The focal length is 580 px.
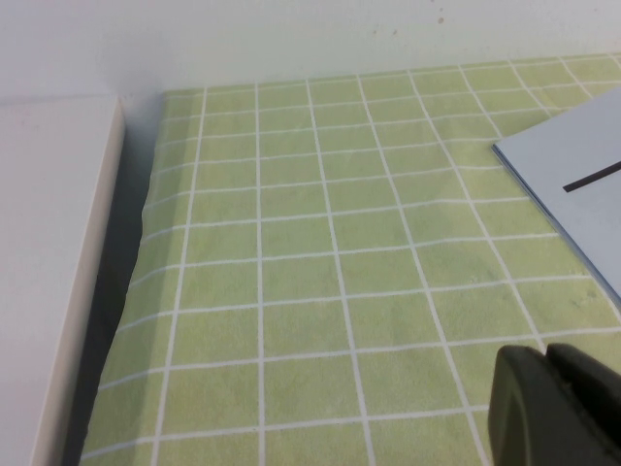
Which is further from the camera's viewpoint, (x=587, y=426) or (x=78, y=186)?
(x=78, y=186)

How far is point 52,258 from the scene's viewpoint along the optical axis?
1.340 ft

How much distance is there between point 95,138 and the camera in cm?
53.6

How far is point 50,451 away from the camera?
1.019 ft

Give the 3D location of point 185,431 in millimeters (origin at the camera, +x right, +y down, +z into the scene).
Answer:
(-60, 94, 291)

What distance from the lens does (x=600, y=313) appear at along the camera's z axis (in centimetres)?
33.5

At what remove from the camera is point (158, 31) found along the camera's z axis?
0.562 metres

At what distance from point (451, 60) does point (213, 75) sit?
0.245 m

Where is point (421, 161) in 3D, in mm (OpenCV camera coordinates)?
(92, -63, 470)

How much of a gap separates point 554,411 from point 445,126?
453 millimetres

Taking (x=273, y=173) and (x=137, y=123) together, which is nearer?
(x=273, y=173)

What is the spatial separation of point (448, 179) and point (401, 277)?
11.8cm

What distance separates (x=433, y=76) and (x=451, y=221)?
242 mm

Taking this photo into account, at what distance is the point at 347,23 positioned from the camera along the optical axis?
57.4cm

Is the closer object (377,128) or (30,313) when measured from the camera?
(30,313)

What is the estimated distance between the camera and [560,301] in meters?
0.344

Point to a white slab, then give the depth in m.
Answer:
[49,263], 0.405 m

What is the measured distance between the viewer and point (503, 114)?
1.719 feet
